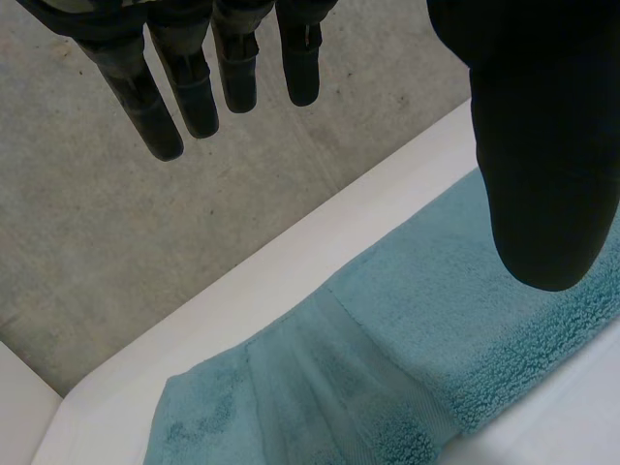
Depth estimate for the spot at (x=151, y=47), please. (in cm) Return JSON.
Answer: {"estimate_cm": 57.5}
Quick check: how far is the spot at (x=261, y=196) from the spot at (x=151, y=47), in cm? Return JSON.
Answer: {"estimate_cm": 28.2}
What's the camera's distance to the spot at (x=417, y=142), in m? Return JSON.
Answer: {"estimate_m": 0.719}
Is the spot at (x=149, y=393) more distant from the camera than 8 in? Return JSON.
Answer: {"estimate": true}
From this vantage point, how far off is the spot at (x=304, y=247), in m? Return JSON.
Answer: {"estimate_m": 0.565}
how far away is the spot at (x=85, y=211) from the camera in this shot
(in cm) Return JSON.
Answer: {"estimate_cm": 57.6}
